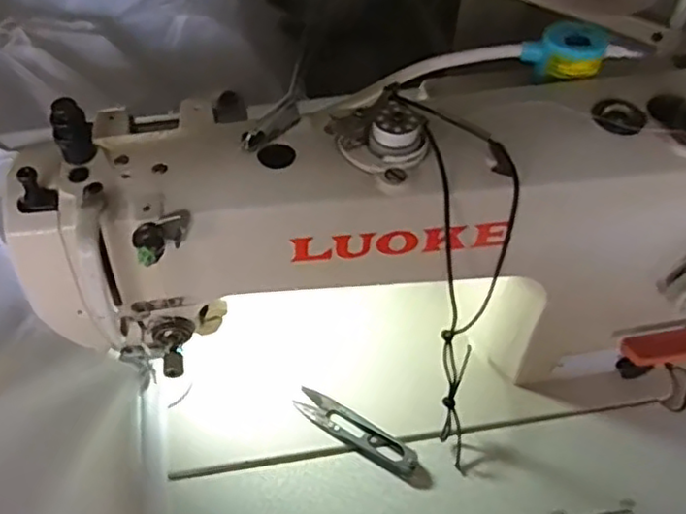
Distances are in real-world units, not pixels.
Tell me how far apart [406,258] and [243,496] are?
0.706 feet

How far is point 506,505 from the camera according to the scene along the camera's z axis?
0.475m

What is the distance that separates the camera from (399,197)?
360 millimetres

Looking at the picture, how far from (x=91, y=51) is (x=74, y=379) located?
946mm

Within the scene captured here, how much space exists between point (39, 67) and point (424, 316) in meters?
0.878

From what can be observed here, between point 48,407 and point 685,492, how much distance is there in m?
0.459

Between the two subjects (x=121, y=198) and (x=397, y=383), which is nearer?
(x=121, y=198)

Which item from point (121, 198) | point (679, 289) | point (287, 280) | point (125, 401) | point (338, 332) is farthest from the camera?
point (338, 332)

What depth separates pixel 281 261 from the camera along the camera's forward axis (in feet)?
1.231

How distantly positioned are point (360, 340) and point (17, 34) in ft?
3.311

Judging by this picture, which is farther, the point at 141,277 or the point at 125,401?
the point at 125,401

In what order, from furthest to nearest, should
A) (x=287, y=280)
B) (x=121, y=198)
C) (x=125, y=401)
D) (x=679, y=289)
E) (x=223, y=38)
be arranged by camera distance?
1. (x=223, y=38)
2. (x=125, y=401)
3. (x=679, y=289)
4. (x=287, y=280)
5. (x=121, y=198)

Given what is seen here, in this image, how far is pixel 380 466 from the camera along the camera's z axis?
0.485 metres

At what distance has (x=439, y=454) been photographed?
495mm

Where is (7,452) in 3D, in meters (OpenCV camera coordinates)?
(-0.211, 0.123, 0.404)

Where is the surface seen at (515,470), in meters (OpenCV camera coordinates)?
(0.125, 0.155, 0.491)

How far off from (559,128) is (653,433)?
0.269 meters

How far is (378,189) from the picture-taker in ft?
1.188

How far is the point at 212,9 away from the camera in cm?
141.6

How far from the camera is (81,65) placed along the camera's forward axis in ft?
4.036

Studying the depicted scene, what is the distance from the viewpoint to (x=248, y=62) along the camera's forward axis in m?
1.375

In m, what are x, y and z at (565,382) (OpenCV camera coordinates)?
(0.175, 0.099, 0.537)
